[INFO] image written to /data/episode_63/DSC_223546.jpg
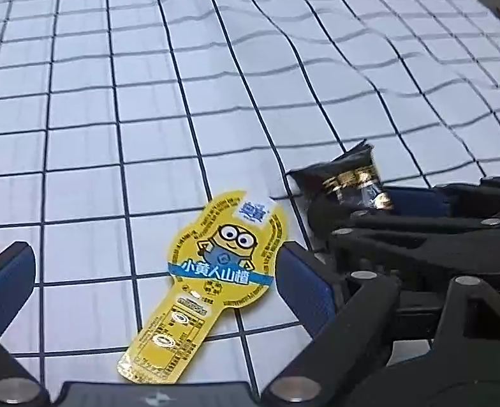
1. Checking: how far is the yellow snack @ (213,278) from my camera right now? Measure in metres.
Approx. 0.227 m
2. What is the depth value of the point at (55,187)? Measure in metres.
Approx. 0.259 m
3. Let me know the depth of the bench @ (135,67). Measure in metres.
Approx. 0.334 m
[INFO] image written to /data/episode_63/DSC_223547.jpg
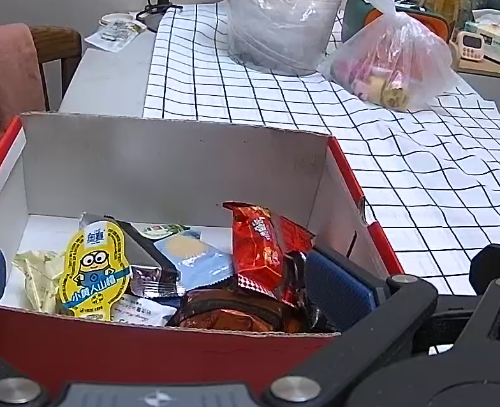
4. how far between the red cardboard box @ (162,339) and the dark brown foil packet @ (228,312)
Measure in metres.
Approx. 0.082 m
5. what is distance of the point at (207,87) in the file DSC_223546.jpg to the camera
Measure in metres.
Approx. 0.329 m
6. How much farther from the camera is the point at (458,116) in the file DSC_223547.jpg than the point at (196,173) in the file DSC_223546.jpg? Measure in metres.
0.513 m
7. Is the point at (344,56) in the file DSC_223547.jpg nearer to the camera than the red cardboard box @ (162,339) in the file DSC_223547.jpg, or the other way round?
The red cardboard box @ (162,339) in the file DSC_223547.jpg
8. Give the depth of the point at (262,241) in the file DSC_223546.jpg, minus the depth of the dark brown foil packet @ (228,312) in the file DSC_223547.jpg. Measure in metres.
-0.060 m
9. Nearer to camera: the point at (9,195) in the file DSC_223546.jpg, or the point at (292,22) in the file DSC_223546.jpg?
The point at (9,195) in the file DSC_223546.jpg
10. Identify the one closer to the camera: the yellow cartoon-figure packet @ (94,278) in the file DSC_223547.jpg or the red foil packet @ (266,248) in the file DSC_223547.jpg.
The yellow cartoon-figure packet
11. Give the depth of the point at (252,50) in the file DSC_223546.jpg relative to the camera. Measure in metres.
Approx. 0.359 m
